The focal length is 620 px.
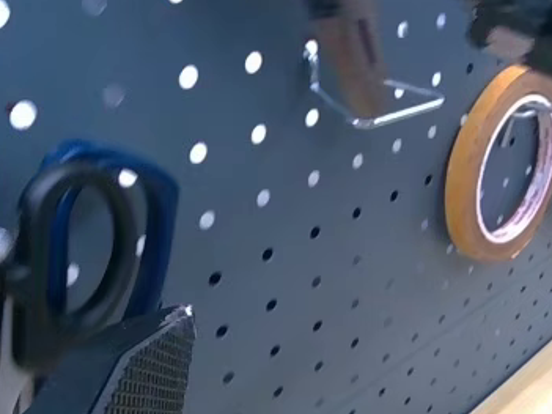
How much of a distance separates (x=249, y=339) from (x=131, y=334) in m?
0.159

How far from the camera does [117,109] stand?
17.5 cm

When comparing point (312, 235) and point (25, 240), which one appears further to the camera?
point (312, 235)

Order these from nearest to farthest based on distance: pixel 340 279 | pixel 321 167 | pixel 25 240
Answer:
pixel 25 240
pixel 321 167
pixel 340 279

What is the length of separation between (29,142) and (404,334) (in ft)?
0.727

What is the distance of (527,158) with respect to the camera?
0.331m

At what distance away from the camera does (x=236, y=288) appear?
8.97 inches

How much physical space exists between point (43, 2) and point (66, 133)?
0.031m

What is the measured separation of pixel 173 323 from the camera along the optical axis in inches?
3.82

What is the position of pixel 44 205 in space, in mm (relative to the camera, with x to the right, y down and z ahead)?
(-47, 0, 134)

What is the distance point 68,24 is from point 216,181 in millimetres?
64

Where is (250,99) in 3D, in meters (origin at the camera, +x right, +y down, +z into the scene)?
(-0.007, -0.033, 0.201)

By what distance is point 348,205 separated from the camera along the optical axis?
252mm

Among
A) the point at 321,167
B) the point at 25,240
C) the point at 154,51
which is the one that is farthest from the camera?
the point at 321,167

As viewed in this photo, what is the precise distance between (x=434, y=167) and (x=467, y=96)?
3.5 centimetres

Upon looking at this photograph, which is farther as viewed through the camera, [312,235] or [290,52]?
[312,235]

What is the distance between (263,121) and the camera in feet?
0.680

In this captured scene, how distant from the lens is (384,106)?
0.208 meters

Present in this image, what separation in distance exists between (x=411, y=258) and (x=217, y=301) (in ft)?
0.374

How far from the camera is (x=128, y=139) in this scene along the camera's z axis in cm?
17.9

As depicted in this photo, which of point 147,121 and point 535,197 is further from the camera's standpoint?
point 535,197

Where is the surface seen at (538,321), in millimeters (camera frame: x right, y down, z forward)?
(196, 85, 437)

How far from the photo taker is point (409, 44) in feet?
0.786
